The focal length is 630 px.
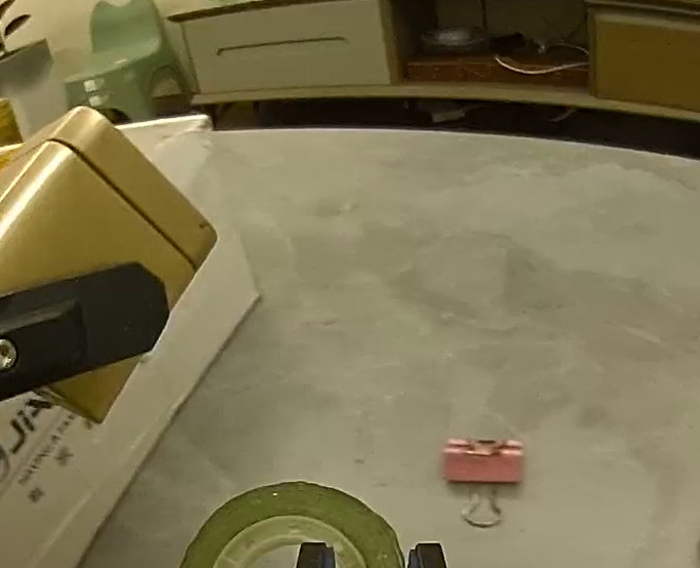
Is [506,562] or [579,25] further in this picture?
[579,25]

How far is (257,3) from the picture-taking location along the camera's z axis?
1.532 metres

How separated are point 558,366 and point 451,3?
1.565 meters

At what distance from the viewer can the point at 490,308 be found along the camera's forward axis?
1.123ft

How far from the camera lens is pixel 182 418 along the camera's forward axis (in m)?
0.312

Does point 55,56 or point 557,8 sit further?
point 55,56

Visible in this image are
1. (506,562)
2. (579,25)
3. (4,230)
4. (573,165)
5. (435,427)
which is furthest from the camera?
(579,25)

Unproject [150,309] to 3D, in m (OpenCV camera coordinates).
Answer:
(-0.049, 0.005, 0.151)

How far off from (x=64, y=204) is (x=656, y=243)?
0.344m

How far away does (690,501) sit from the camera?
0.221 m

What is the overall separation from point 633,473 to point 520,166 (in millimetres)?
292

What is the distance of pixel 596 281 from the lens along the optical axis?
0.347 meters

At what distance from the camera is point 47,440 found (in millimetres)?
228

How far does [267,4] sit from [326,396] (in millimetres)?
1460

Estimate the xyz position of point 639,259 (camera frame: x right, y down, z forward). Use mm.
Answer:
(174, -20, 358)

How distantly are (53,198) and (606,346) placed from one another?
0.262m

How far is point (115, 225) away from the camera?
0.154 meters

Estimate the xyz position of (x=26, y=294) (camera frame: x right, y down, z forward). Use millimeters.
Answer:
(-75, 0, 135)

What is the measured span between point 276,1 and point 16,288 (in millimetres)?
1554

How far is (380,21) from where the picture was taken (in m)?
1.445

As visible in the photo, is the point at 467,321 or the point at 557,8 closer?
the point at 467,321

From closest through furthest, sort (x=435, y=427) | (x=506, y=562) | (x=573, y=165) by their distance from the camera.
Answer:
(x=506, y=562) → (x=435, y=427) → (x=573, y=165)

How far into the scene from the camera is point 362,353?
330 millimetres
